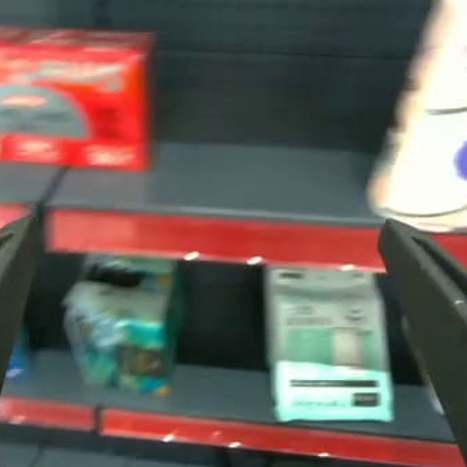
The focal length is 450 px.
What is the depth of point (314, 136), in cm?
53.0
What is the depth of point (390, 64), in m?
0.574
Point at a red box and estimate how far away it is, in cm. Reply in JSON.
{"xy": [30, 95], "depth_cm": 42.9}
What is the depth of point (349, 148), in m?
0.510
